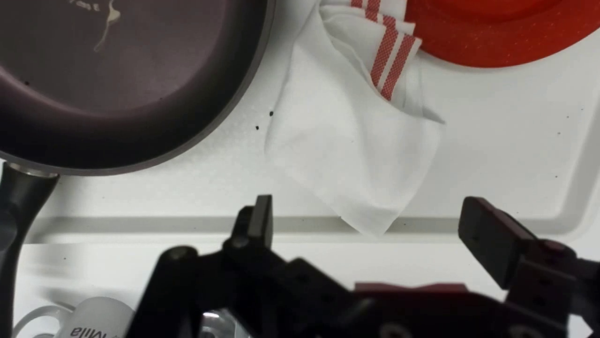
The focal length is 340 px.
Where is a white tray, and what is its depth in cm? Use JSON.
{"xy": [517, 157], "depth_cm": 35.3}
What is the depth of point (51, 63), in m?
0.298
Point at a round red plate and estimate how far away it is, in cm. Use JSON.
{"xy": [480, 33], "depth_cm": 29.3}
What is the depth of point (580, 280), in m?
0.113
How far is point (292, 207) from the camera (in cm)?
36.7
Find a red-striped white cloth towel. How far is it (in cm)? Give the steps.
Position in the image: (359, 66)
Opposite edges: (283, 86), (441, 134)
Apparent size = √((441 - 283)² + (134 - 86)²) = 165 px
Real size ≈ 14.3 cm
Depth = focal length · real size / apparent size = 340 · 14.3 / 165 = 29.5 cm
